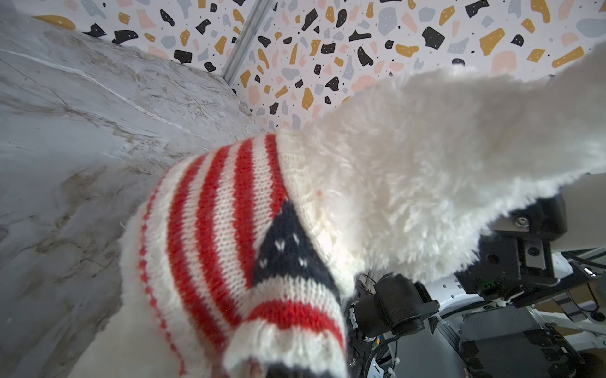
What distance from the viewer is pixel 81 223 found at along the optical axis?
236 mm

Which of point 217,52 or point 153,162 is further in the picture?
point 217,52

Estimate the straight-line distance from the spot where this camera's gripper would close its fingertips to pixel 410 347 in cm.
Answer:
57.3

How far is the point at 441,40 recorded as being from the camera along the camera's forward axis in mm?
555

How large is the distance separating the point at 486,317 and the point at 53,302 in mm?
1067

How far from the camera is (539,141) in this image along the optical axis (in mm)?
63

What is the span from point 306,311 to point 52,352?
0.799 ft

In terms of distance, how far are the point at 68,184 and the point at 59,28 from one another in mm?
342

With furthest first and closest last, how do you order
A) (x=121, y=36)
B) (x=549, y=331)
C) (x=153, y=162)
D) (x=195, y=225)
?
1. (x=549, y=331)
2. (x=121, y=36)
3. (x=153, y=162)
4. (x=195, y=225)

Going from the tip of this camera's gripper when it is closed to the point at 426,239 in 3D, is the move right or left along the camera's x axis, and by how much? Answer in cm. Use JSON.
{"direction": "right", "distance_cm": 5.1}

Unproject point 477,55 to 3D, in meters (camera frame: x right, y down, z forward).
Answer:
(0.450, -0.340, 0.538)

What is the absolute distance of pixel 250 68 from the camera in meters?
0.745

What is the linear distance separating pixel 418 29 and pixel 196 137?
0.624 meters

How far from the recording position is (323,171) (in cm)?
8.5

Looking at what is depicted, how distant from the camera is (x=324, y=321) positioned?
0.069 m

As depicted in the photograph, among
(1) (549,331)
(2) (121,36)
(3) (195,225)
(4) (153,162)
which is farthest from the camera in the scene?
(1) (549,331)

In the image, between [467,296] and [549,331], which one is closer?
[467,296]

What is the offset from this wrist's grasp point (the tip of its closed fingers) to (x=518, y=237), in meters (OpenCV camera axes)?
(0.149, -0.026, 0.050)

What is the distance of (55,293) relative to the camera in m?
0.193

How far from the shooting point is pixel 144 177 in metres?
0.318

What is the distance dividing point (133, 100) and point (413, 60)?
2.222 feet

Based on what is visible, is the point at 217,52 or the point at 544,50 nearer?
the point at 544,50

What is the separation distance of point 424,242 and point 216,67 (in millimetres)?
838

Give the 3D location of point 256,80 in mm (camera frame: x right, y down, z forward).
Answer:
(-150, -392, 749)

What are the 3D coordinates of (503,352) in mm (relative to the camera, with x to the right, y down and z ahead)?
(544, 381, 563)

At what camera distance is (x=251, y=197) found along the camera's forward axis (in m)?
0.081

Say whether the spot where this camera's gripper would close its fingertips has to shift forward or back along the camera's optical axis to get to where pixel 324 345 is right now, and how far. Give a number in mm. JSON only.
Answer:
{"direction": "back", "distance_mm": 29}
